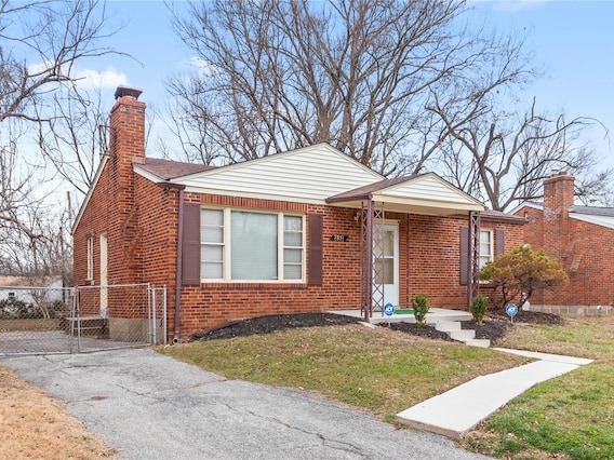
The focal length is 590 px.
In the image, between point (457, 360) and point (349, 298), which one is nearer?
point (457, 360)

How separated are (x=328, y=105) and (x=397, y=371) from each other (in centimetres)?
1869

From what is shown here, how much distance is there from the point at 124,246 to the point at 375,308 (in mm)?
5719

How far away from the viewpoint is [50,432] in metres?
5.26

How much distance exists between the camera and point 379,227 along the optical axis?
1401 centimetres

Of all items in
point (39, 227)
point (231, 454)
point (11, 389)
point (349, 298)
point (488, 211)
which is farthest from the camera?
point (39, 227)

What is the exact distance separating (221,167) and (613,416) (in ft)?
26.9

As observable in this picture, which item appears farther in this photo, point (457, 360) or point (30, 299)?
point (30, 299)

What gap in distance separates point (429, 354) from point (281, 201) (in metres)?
5.10

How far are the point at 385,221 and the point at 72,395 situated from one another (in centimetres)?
864

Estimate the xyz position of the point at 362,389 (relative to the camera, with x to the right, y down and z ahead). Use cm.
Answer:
(67, 193, 709)

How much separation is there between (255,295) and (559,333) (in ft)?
20.3

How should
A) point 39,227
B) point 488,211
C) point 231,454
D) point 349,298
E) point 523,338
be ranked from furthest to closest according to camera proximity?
1. point 39,227
2. point 488,211
3. point 349,298
4. point 523,338
5. point 231,454

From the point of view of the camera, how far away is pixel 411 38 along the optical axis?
2369 centimetres

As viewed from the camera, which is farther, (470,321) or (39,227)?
(39,227)

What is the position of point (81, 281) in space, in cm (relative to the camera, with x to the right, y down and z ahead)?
(-638, 145, 1652)

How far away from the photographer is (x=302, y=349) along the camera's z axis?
908 centimetres

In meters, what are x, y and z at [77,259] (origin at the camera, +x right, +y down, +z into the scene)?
(-6.85, 0.89, 17.40)

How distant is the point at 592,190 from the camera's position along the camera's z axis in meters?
30.8

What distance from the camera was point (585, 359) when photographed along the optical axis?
9079 millimetres

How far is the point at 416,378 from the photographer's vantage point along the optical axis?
24.5 ft

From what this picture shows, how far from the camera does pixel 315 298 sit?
42.2 ft

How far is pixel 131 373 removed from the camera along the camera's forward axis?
27.4ft
